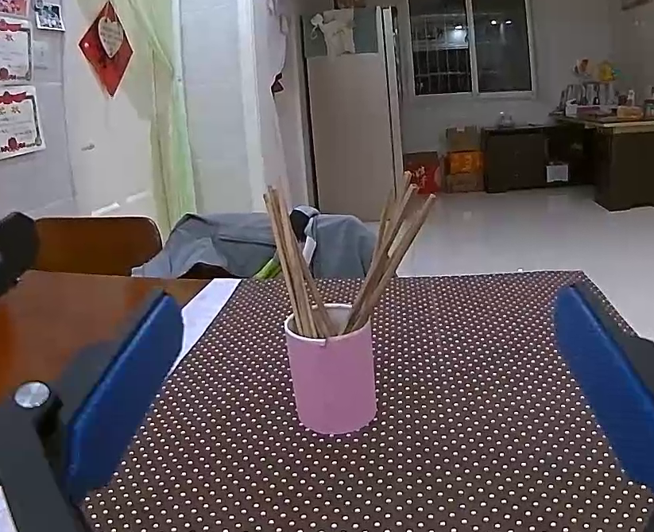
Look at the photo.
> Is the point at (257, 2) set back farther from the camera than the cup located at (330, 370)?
yep
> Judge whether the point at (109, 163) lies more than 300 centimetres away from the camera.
nope
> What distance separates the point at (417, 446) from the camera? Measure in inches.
approx. 17.2 inches
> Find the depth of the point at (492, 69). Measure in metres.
approx. 4.432 metres
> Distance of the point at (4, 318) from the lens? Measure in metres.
approx. 0.738 metres
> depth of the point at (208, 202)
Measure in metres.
approx. 2.558 metres
